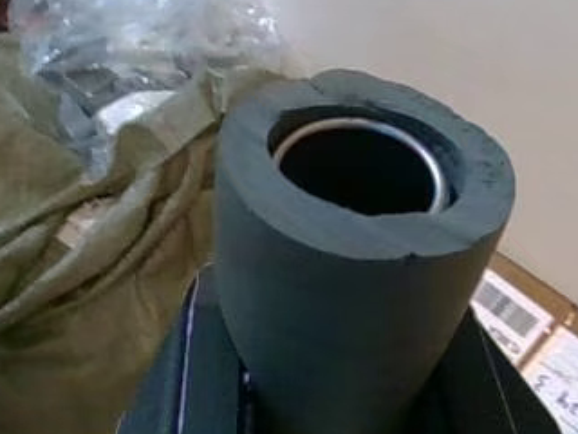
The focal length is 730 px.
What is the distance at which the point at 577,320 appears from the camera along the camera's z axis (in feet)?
2.401

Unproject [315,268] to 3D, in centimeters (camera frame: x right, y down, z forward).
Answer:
(0.2, 0.4, 6.1)

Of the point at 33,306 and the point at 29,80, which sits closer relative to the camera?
the point at 33,306

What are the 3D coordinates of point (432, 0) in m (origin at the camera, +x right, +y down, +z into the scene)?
(0.132, -0.199, 0.659)

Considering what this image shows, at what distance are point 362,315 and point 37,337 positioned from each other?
2.145 ft

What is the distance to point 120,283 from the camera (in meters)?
0.693

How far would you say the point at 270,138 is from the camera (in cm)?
7.0

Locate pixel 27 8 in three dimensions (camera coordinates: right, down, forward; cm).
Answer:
(-30.5, -24.3, 81.0)

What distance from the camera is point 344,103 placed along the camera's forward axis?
7.5 cm

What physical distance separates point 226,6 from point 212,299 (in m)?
0.756

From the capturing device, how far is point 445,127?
0.243 feet

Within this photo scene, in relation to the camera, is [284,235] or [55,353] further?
[55,353]

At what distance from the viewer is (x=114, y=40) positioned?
77.8 cm

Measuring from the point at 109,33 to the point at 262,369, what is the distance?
765 millimetres

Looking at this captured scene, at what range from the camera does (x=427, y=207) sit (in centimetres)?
7.3

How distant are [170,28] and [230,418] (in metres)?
0.738

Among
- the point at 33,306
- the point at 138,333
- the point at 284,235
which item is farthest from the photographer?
the point at 138,333

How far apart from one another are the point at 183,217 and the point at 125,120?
0.364 ft

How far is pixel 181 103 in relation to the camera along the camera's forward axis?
0.685 meters

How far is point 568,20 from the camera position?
0.580m

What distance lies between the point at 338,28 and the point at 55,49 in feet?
1.057

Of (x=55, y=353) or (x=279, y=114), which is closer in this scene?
(x=279, y=114)

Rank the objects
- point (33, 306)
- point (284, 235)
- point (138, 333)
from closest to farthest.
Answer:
point (284, 235) → point (33, 306) → point (138, 333)
